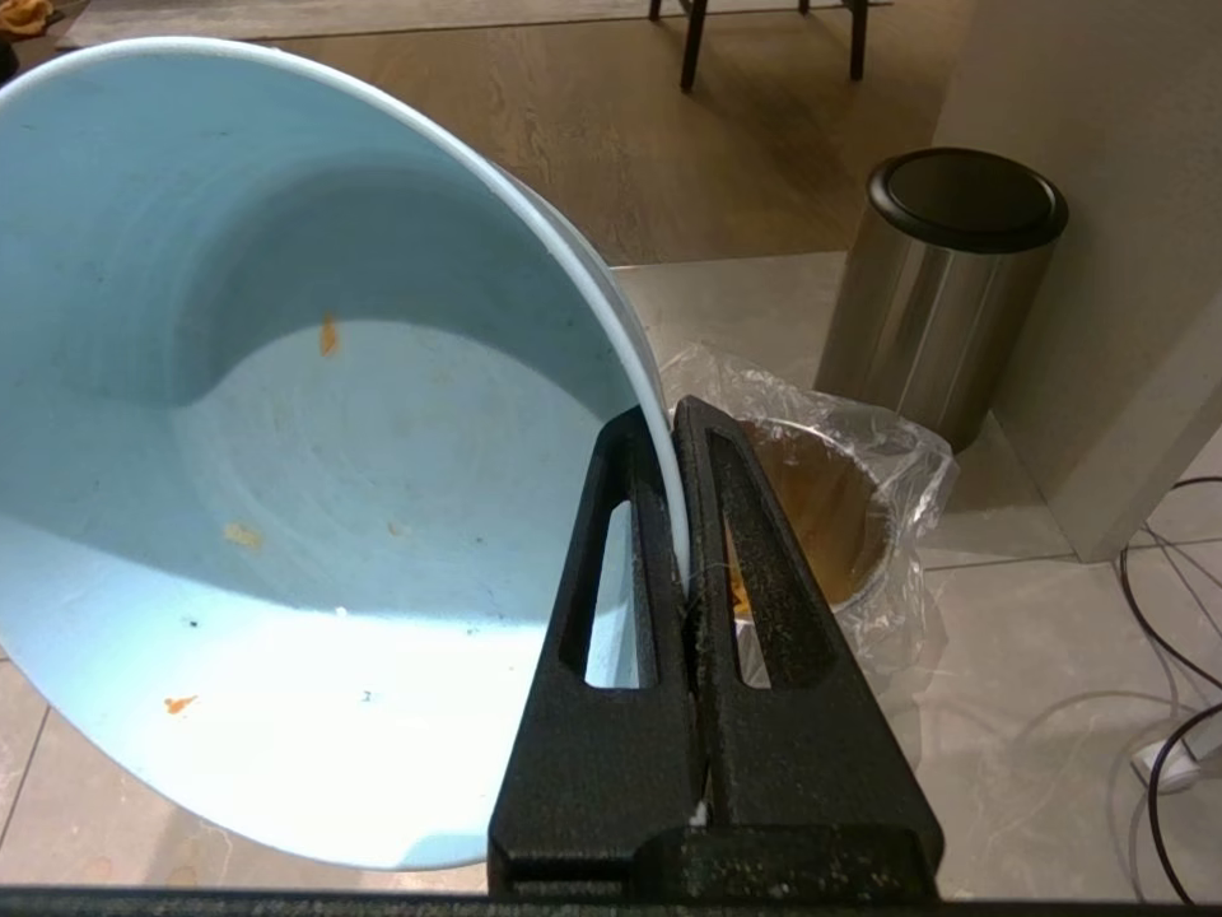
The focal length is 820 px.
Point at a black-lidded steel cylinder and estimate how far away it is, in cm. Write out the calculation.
Pixel: (964, 220)
Edge pixels: (852, 249), (1022, 321)
Apparent size = √((1022 − 852)² + (321 − 249)²) = 185 px
Physical size ≈ 19.6 cm
Depth = focal length × physical size ÷ apparent size = 820 × 19.6 ÷ 185 = 86.9 cm
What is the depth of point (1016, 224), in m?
0.83
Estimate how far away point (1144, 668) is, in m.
0.83
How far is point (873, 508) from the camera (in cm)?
61.4
